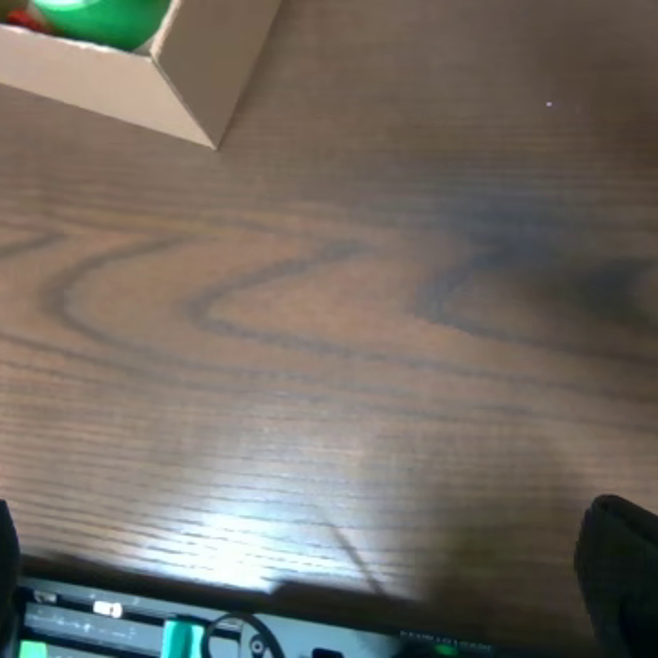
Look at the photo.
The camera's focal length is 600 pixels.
Need the left-right offset of the green roll at (x=92, y=26) wrt the fingertips.
[a] right: 13 cm
[b] left: 13 cm
[b]
Along the gripper's forward direction, how far do the fingertips have left to the green roll at (x=92, y=26)?
[a] 34 cm
[b] 99 cm
[c] 48 cm
[d] 69 cm
[a]
move needed by the fingertips to reach the box at (x=165, y=90), gripper frame
[a] right: 7 cm, then up: 5 cm, then forward: 27 cm
[b] left: 7 cm, then down: 5 cm, then forward: 27 cm
[c] right: 7 cm, then down: 5 cm, then forward: 27 cm
[d] left: 7 cm, then up: 5 cm, then forward: 27 cm
[d]
